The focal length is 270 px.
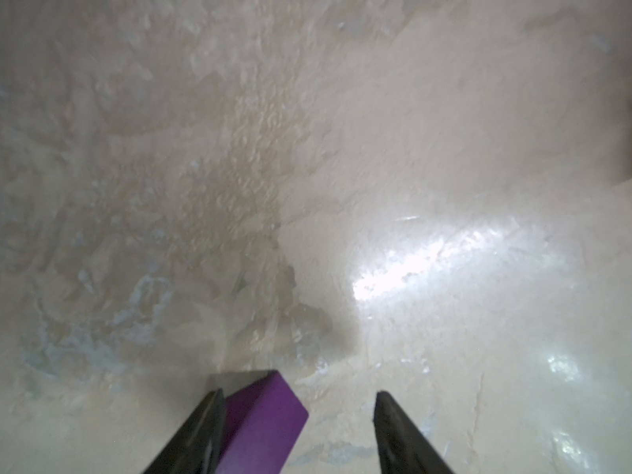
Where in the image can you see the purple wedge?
(263,414)

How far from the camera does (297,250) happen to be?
0.10m

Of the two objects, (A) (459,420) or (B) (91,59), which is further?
(A) (459,420)

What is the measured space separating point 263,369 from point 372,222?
0.07 metres

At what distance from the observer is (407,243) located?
3.96 inches

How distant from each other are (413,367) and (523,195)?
7.8 cm

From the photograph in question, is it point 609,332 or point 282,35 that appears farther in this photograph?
point 609,332

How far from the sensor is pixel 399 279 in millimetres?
105

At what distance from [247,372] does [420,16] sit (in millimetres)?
132

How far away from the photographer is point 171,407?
112 mm

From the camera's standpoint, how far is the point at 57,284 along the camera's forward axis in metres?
0.09

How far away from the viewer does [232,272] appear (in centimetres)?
9.6

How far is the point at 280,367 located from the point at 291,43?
0.11 m

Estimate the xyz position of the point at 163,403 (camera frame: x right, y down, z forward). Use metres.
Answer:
(-0.065, 0.066, 0.111)

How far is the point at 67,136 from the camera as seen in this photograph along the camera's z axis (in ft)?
0.25

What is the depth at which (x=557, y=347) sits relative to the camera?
0.414 feet

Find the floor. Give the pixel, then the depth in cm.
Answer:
[305,185], 8.9 cm

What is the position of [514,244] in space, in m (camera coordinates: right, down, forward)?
(0.075, 0.003, 0.106)
